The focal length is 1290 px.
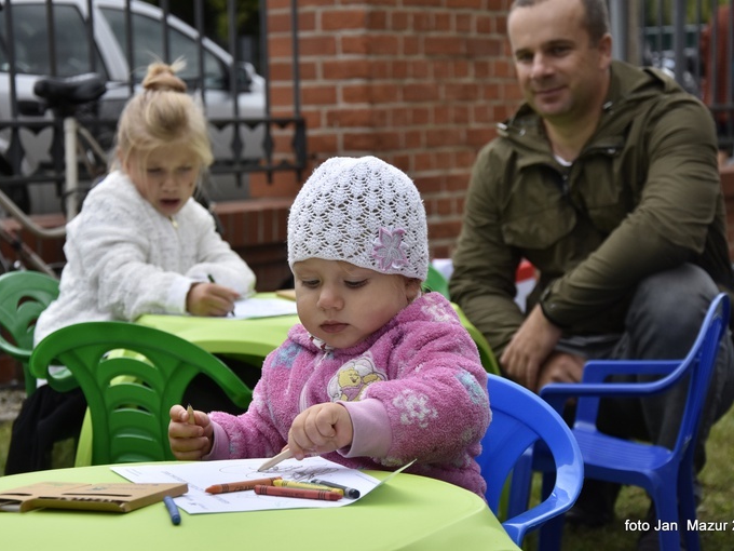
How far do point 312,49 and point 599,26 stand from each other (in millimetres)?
2524

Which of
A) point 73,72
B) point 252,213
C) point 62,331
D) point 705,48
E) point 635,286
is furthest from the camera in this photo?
point 705,48

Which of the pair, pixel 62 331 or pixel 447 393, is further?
pixel 62 331

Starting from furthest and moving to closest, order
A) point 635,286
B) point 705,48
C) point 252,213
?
point 705,48, point 252,213, point 635,286

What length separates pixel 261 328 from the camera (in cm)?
292

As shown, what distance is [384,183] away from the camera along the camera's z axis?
2.12 meters

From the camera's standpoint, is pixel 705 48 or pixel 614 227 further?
pixel 705 48

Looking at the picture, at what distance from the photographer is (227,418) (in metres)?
2.23

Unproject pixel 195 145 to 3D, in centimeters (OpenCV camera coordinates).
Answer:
(-48, -37, 363)

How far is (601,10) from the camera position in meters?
3.95

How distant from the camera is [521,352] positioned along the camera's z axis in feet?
12.2

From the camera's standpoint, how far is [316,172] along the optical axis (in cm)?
218

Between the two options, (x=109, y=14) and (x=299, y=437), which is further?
(x=109, y=14)

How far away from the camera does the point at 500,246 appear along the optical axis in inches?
160

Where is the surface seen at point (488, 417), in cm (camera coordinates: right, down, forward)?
(19, 22, 204)

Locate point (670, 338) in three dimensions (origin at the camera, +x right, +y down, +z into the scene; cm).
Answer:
(82, 17, 349)

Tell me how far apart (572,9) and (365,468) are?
2221 mm

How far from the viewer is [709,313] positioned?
3082 mm

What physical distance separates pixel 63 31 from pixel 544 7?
14.0ft

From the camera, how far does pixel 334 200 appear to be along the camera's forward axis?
82.7 inches

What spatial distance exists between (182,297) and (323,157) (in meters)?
2.99

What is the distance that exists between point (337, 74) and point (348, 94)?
113 mm

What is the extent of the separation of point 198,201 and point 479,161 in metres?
1.13
